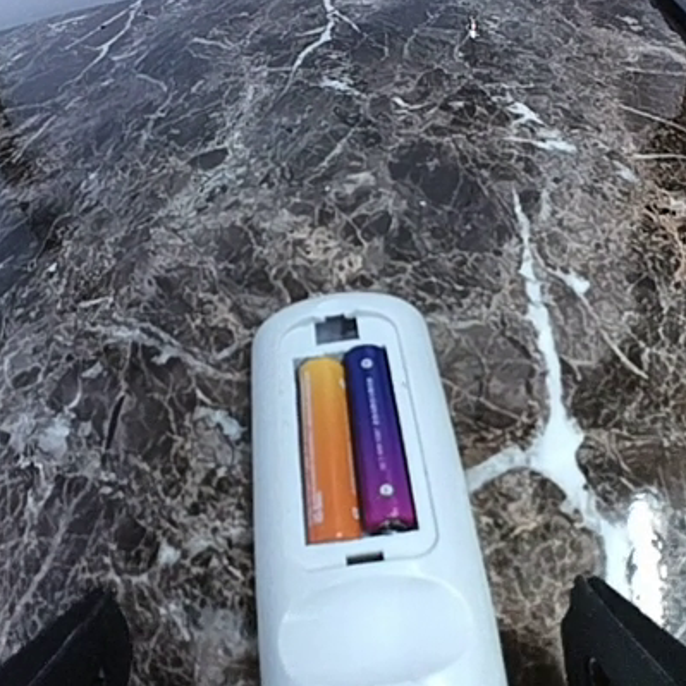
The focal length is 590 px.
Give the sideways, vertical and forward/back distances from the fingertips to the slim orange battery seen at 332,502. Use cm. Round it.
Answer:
0 cm to the left, then 1 cm up, then 2 cm forward.
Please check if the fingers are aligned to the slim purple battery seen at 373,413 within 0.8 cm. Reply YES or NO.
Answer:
NO.
